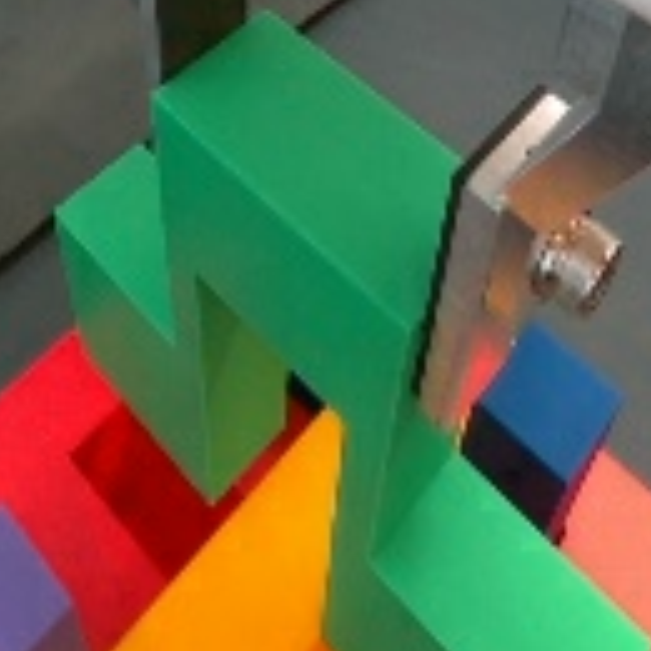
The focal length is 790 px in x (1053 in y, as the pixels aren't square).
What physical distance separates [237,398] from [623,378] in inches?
8.91

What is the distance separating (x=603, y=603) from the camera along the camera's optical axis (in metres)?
0.170

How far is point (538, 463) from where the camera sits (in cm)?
20.9

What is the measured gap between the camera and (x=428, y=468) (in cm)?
17.2

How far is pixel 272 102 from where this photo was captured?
0.502ft

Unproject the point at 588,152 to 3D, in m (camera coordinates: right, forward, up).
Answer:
(0.033, 0.103, 0.016)

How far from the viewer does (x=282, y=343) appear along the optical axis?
0.155 m

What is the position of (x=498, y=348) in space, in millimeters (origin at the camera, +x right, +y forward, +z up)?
(28, 130, -3)

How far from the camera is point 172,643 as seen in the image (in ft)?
0.654

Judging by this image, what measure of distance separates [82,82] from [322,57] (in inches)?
10.46

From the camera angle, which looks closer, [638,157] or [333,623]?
[638,157]

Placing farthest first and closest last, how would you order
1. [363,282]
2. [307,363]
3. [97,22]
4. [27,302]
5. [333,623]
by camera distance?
[97,22]
[27,302]
[333,623]
[307,363]
[363,282]

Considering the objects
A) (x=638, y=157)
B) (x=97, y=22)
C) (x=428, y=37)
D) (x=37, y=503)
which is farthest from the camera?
(x=428, y=37)

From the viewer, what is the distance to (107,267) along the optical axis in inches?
8.21

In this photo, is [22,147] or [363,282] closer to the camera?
[363,282]

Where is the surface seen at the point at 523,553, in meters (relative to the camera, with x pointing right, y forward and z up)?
(0.044, 0.175, -0.038)

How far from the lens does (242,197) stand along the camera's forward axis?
0.473 feet

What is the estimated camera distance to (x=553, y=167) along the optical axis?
0.347 feet

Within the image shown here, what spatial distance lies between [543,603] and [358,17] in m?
0.381

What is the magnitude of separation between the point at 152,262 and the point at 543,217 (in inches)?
5.00

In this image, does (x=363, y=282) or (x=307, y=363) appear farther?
(x=307, y=363)

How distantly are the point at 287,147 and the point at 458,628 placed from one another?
0.270ft

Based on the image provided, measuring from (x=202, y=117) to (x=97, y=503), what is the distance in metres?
0.134
